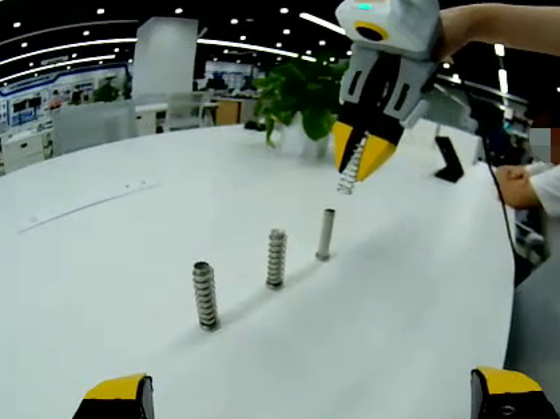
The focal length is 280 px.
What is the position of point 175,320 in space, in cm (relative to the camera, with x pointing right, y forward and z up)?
(-9.0, 21.4, -9.1)

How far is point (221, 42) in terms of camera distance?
5578mm

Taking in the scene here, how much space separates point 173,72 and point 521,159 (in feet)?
21.824

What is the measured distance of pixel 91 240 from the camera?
314 millimetres

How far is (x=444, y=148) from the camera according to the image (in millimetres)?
779

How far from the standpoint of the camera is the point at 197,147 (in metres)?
0.808

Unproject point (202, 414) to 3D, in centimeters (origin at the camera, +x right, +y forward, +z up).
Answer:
(-5.3, 14.0, -12.6)

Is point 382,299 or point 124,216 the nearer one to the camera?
point 382,299

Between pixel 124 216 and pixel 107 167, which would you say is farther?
pixel 107 167

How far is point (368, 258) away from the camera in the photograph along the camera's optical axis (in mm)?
326

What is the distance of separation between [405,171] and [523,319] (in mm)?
608

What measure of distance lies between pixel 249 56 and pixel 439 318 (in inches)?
270.37

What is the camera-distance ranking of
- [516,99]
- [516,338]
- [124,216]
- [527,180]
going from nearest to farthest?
[516,338] < [124,216] < [527,180] < [516,99]

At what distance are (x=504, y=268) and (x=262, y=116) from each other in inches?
28.61

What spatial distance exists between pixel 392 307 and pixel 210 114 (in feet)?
13.923

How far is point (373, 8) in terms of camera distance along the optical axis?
0.162 meters

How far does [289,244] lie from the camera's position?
1.121 feet

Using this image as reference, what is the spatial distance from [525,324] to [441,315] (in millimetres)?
119

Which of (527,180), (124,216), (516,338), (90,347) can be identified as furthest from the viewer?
(527,180)

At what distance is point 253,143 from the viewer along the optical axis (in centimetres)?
89.5

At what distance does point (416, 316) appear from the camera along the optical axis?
0.232 meters

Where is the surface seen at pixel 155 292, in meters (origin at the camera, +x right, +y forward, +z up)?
(-0.120, 0.243, -0.076)
